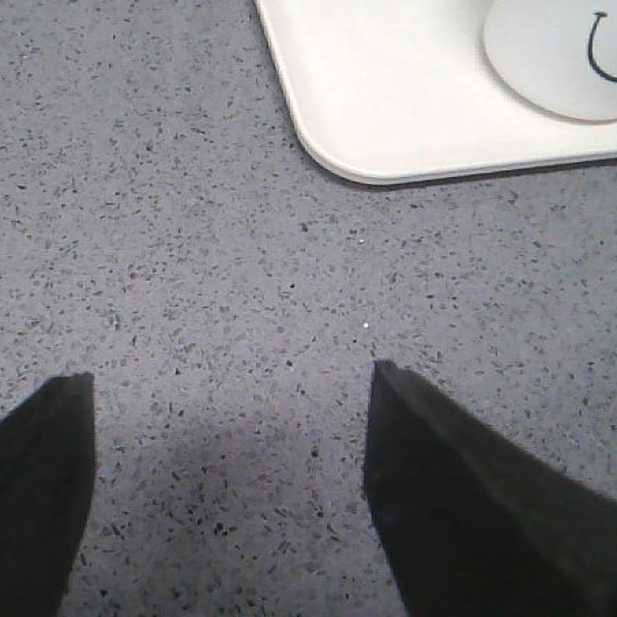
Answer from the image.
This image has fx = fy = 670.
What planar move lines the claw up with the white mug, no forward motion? 14.8 cm right, 6.2 cm up
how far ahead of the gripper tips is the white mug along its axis approx. 20.2 cm
